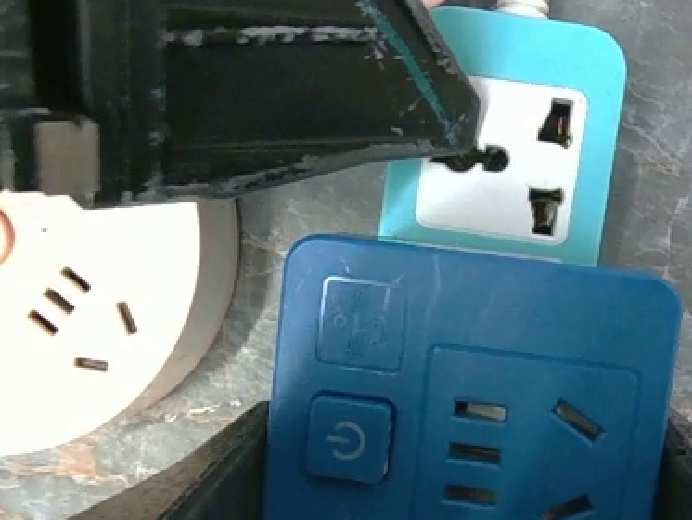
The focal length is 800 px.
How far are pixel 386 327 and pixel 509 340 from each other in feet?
0.059

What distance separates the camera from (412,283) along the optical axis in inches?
4.55

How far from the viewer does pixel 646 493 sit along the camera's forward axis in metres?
0.108

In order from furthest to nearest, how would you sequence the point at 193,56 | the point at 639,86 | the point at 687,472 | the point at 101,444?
the point at 101,444
the point at 639,86
the point at 193,56
the point at 687,472

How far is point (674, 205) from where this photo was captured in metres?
0.197

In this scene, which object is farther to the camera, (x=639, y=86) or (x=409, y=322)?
(x=639, y=86)

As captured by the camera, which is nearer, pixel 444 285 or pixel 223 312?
pixel 444 285

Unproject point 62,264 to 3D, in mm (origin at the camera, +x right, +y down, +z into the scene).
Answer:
(-62, 2, 191)

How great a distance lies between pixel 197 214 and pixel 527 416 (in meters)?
0.100

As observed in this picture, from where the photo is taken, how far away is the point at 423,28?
0.499 ft

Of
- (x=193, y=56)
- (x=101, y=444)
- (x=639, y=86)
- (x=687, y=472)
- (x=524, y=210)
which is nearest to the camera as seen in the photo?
(x=687, y=472)

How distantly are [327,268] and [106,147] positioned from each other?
0.108 ft

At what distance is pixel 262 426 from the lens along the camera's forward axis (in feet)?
0.430

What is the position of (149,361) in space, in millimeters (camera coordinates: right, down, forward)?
(-43, 23, 188)

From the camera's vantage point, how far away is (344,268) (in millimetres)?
118

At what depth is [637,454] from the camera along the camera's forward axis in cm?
10.8

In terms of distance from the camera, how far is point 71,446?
223 millimetres

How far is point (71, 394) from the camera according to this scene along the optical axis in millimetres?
191

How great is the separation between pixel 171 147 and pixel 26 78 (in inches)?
1.12

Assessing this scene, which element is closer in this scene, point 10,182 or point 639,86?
point 10,182

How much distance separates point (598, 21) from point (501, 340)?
120 millimetres

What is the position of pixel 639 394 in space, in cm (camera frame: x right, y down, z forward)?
(4.1, 1.9, 10.8)

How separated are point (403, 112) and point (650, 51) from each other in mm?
80
